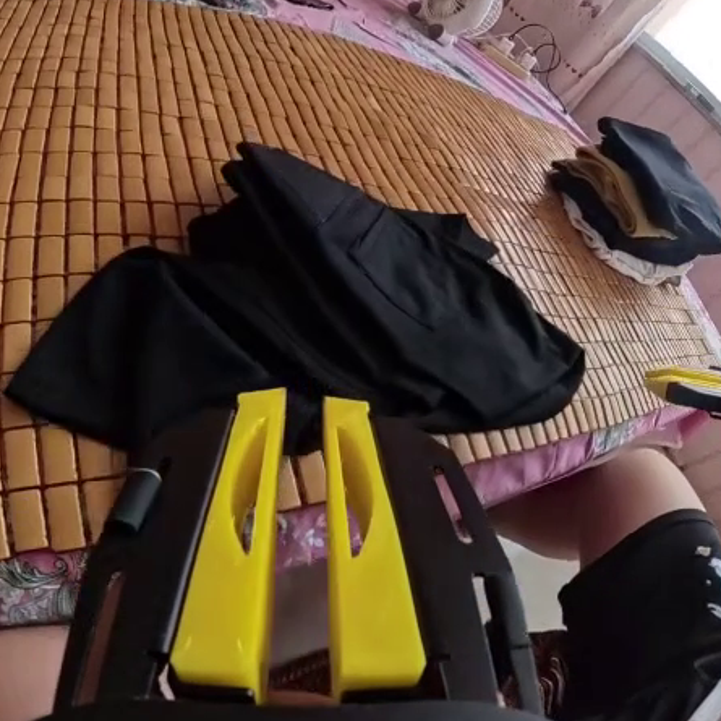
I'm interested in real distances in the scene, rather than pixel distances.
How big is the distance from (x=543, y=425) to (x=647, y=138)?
0.852m

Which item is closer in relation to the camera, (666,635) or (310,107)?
(666,635)

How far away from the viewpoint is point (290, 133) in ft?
1.990

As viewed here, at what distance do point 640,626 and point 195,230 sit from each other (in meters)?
0.641

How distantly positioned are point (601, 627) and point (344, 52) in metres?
1.106

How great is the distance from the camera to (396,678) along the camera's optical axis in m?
0.058

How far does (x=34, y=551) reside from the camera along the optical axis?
23.3 centimetres

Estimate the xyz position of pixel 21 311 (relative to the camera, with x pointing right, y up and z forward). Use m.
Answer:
(-0.268, 0.044, 0.301)

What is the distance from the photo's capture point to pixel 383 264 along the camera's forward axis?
49.0cm

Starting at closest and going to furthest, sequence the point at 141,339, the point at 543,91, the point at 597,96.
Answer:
the point at 141,339 → the point at 543,91 → the point at 597,96

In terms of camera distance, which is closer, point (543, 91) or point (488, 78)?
point (488, 78)

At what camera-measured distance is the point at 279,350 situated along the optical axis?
1.244ft

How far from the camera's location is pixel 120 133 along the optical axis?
0.451 metres

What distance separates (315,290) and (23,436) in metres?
0.271

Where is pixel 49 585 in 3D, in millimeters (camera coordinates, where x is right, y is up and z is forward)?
(-213, -154, 243)

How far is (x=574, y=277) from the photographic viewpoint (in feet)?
2.589

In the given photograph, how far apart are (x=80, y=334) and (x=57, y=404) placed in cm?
5.9

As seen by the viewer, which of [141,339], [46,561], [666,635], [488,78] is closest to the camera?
[46,561]

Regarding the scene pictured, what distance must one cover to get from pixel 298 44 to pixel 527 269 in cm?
62.2

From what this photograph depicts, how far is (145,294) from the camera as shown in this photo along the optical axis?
34.0 centimetres

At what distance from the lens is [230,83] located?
0.609m

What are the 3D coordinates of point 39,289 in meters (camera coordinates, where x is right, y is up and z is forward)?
(-0.262, 0.064, 0.316)

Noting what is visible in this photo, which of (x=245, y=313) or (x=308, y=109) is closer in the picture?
(x=245, y=313)
